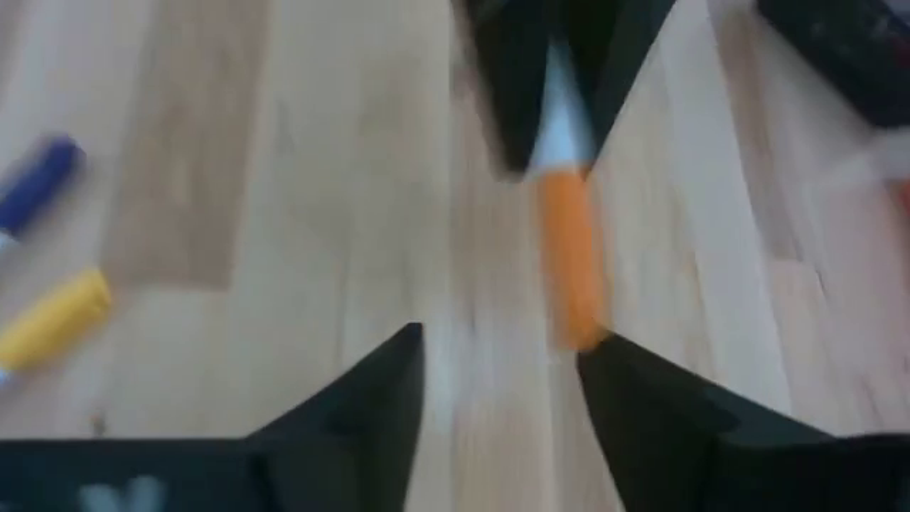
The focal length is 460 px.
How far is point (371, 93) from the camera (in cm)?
21.7
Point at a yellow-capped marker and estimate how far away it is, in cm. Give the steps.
Pixel: (49, 327)
Edge pixels: (34, 304), (66, 348)
Span in the image = √((66 − 34)² + (348 − 304)²) = 54 px
True span ≈ 1.9 cm
Distance from the camera = focal length × true span / span in the image = 460 × 1.9 / 54 = 16.2 cm
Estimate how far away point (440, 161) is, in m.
0.215
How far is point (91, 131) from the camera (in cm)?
18.0
